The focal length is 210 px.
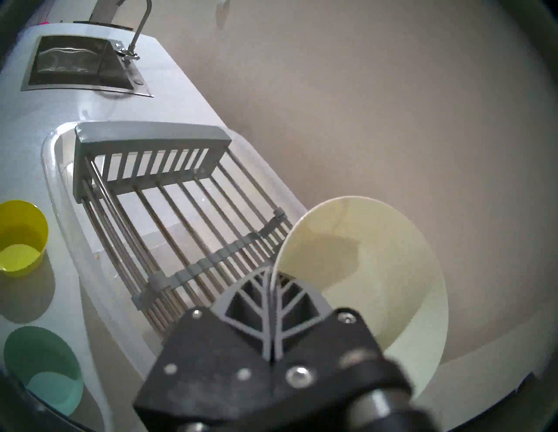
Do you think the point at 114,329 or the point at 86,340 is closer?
the point at 114,329

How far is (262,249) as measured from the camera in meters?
0.340

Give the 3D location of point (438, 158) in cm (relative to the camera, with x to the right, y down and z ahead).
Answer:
(59.6, -20.3, 70.4)

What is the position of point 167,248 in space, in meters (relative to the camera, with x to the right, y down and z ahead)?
(-0.208, 0.067, 0.395)

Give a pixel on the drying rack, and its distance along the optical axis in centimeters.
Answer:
[151, 134], 22.8 centimeters

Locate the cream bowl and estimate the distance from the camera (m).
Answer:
(371, 272), 0.185 m

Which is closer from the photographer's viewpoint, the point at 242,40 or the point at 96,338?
the point at 96,338

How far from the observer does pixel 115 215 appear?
16.5cm

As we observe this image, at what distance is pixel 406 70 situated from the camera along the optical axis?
68.3 centimetres

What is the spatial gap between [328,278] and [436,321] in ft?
0.300

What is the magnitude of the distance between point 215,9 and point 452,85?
133.7 centimetres

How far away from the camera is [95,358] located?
0.228 meters

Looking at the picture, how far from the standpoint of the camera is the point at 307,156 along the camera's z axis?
98.7 centimetres

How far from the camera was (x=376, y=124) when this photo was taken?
2.607ft

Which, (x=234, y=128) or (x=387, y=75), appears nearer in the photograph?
(x=387, y=75)

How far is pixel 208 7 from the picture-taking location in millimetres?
1081

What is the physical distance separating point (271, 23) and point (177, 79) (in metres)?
0.535

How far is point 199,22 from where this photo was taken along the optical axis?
1146 mm

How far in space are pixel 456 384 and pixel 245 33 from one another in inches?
77.22
